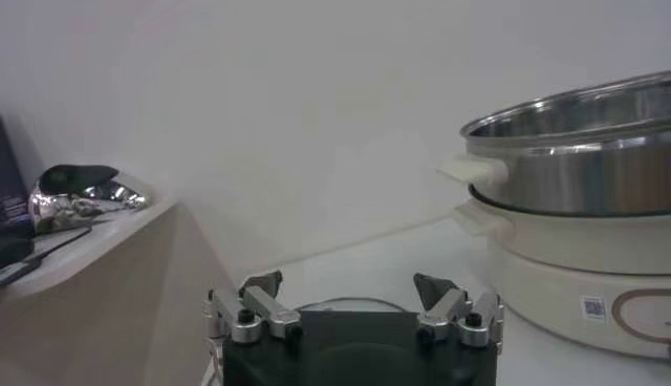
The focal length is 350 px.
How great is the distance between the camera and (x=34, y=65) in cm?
61.6

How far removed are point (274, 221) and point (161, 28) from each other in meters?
0.413

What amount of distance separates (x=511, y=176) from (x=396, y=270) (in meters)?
0.316

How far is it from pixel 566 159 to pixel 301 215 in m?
0.520

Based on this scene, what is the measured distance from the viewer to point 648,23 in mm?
669

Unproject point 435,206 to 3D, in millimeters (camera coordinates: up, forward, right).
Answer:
(-25, 739, 211)

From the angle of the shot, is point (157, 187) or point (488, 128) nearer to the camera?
point (488, 128)

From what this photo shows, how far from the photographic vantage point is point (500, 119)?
0.465 m

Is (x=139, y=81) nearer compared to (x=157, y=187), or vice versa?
(x=139, y=81)

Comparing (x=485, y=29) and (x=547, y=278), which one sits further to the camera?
(x=485, y=29)

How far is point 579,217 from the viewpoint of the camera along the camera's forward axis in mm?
285

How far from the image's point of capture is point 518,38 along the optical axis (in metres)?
0.662

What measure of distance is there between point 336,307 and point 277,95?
0.400 m

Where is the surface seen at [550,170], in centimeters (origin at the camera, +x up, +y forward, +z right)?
(2.0, 29.0, 18.1)

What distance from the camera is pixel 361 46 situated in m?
0.647

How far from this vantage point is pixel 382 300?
0.521 meters

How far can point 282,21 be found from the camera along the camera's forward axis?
24.65 inches

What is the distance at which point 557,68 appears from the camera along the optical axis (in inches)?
26.77

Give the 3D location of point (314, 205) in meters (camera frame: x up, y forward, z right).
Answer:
(-0.022, 0.718, -0.048)

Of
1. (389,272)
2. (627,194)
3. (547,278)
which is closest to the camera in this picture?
(627,194)

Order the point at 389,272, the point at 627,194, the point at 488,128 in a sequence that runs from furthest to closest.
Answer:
1. the point at 389,272
2. the point at 488,128
3. the point at 627,194

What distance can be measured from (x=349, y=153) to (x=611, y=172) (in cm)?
47.7

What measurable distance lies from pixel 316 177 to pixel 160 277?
0.396 metres
